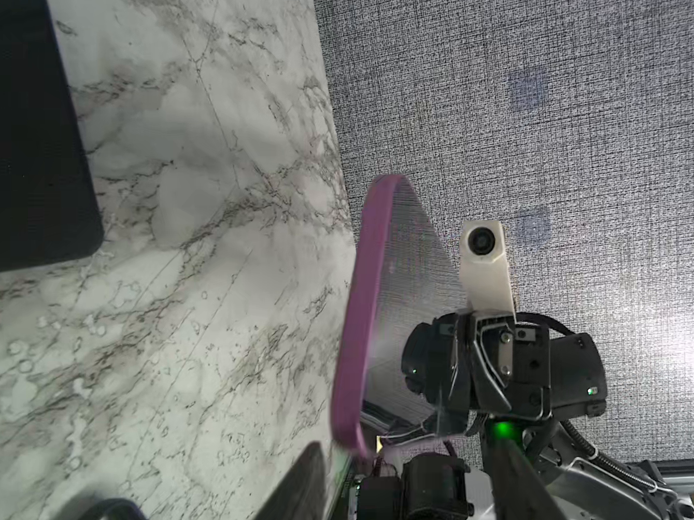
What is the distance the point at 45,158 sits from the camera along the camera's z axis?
17.7 cm

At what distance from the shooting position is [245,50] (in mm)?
370

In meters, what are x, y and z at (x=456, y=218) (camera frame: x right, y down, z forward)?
(0.219, -0.075, 0.656)

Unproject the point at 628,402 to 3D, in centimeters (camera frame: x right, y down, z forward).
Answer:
(57.5, 27.3, 62.2)

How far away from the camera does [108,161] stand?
21.7cm

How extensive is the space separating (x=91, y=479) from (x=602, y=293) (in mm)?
739

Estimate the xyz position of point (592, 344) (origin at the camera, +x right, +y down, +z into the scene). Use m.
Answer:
(0.218, 0.071, 0.276)

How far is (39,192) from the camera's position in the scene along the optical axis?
173 mm

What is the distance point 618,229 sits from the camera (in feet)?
1.873

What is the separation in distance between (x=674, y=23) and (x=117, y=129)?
2.559ft

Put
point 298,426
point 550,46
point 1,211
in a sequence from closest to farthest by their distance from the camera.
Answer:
point 1,211
point 298,426
point 550,46

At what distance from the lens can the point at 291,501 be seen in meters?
0.073

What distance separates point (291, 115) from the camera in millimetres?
454

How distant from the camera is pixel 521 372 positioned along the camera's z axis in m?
0.236

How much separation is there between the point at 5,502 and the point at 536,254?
0.689m

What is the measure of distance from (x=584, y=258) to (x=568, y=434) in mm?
385

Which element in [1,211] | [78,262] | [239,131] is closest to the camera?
[1,211]

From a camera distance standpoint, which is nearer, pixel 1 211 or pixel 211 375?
pixel 1 211

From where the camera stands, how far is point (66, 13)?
207 mm

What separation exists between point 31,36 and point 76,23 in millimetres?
42

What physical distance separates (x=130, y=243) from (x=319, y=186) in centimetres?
31.7

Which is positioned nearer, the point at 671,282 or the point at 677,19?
the point at 677,19

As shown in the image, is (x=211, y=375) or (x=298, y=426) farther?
(x=298, y=426)
